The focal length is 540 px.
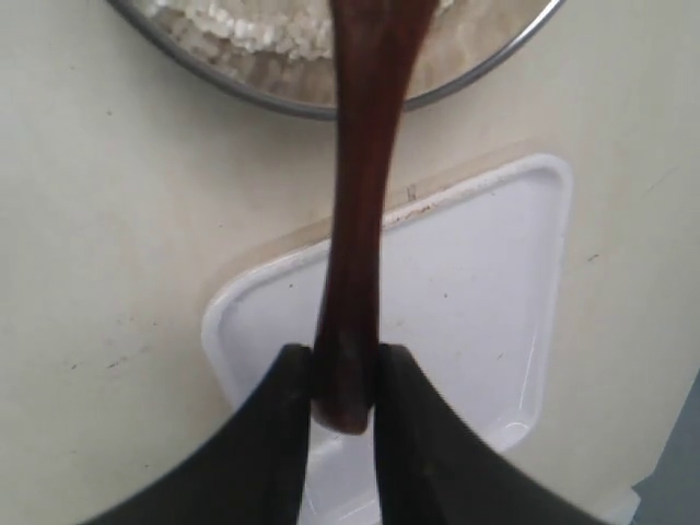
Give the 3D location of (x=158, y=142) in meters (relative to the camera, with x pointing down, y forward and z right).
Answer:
(-0.033, 0.181, -0.064)

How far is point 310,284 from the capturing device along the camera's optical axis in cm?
24.4

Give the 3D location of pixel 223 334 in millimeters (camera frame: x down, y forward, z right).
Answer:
(41, 234, -54)

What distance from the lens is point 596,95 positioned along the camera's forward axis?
260 mm

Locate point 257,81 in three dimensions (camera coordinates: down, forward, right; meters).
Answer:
(-0.036, 0.122, -0.021)

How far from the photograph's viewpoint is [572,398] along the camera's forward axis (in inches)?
17.09

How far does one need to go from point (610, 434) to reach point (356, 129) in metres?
0.533

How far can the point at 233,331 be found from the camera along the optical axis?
9.35 inches

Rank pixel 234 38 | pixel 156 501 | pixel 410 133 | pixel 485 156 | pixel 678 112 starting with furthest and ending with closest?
pixel 678 112 > pixel 485 156 > pixel 410 133 > pixel 234 38 > pixel 156 501

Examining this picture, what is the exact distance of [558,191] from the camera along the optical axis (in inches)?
10.89

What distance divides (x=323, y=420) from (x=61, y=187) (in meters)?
0.120

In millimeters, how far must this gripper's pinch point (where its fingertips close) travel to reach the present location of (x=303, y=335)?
141

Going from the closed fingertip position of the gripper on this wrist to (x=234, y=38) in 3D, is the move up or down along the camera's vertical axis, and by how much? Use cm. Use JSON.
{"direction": "up", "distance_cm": 8.0}

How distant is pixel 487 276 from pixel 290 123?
15.2 centimetres

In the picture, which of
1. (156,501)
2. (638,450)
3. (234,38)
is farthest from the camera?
(638,450)

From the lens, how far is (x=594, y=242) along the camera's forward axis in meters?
0.327

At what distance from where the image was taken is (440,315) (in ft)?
0.972

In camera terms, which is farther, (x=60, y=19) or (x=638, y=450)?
(x=638, y=450)

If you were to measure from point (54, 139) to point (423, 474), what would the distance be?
152 mm

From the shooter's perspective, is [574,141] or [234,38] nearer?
[234,38]

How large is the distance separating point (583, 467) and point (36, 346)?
1.681 feet

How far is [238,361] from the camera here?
0.248 metres

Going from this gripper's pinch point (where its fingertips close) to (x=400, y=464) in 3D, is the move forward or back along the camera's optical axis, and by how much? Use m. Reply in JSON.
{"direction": "back", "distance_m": 0.037}

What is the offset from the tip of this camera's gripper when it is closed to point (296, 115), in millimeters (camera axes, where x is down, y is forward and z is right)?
(-61, 6, -12)

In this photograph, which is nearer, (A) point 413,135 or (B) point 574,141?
(A) point 413,135

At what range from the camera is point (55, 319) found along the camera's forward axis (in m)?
0.200

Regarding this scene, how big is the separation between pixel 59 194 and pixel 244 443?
0.440 ft
